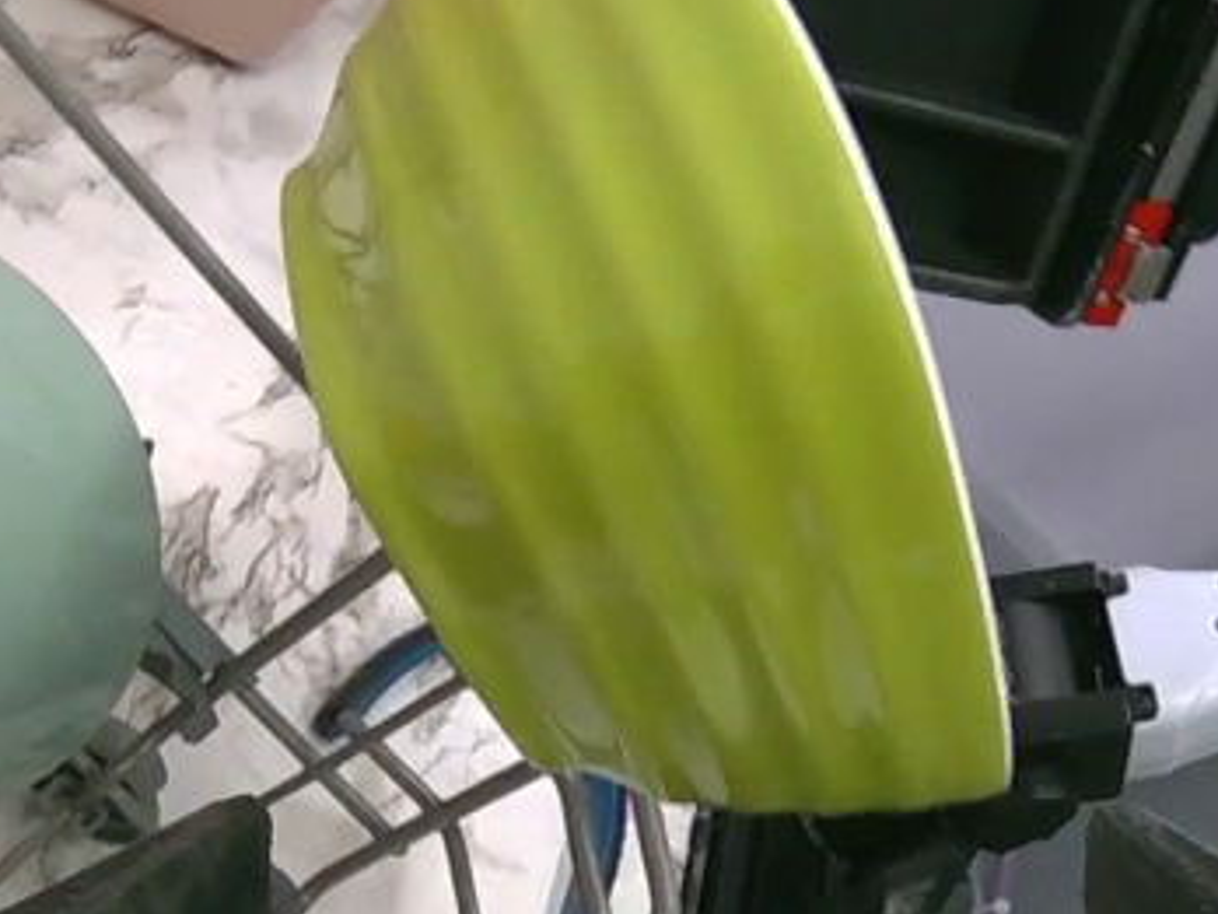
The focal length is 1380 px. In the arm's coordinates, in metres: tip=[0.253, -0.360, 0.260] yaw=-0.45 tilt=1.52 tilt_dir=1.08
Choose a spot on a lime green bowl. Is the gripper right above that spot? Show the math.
Lime green bowl: pixel (628, 390)
Spot straight below the gripper: (674, 835)
Offset right in the picture ~ -0.038 m
Offset up in the picture ~ 0.010 m
Picture right, in the arm's axes = (cos(yaw), sin(yaw)) = (cos(-0.45), sin(-0.45)) = (0.900, -0.435)
Picture up, in the arm's axes = (-sin(yaw), cos(yaw)) = (0.435, 0.900)
Move = offset right * picture right + offset up * picture up = -0.038 * (0.900, -0.435) + 0.010 * (0.435, 0.900) = (-0.030, 0.026) m
Goal = tip + move = (0.253, -0.360) + (-0.030, 0.026) = (0.223, -0.334) m
Distance to move = sqrt((-0.030)**2 + 0.026**2) = 0.040 m
Lined up (within 0.02 m)? 0.040 >= 0.02, so no
